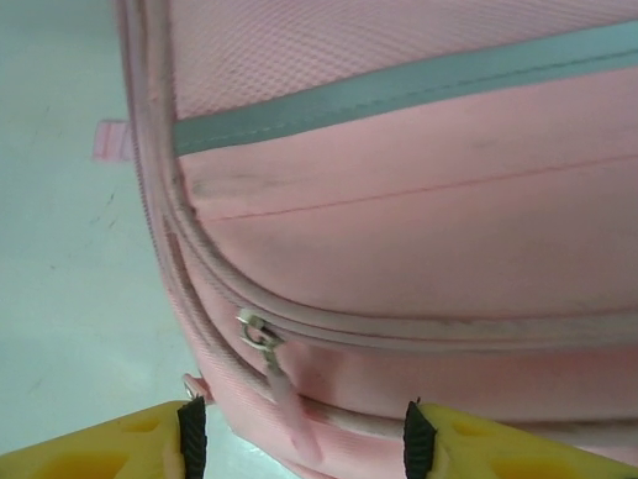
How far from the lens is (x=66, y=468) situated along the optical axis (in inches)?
2.66

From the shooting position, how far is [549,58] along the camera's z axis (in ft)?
0.364

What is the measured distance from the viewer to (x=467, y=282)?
0.113 m

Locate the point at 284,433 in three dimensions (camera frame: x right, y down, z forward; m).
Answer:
(-0.010, 0.057, 0.139)

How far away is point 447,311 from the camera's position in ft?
0.374

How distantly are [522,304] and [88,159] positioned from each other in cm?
27.9

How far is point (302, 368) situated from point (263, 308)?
0.020m

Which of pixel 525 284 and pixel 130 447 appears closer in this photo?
pixel 130 447

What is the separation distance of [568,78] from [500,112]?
0.051 feet

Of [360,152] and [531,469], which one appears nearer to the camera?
[531,469]

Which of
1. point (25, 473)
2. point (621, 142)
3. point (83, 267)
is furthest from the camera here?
point (83, 267)

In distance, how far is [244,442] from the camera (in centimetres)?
23.9

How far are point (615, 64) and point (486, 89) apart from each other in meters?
0.026

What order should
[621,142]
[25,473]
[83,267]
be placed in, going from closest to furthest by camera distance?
[25,473]
[621,142]
[83,267]

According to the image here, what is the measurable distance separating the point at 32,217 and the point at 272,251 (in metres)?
0.258

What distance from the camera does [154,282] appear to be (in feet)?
0.890

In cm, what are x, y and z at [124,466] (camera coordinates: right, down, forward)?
(-2.8, 3.3, 6.7)

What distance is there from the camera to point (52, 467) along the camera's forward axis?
0.066 metres

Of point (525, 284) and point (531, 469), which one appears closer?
point (531, 469)

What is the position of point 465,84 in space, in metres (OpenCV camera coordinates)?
(0.034, -0.036, 0.115)

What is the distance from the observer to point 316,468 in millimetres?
140

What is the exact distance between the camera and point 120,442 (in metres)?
0.071
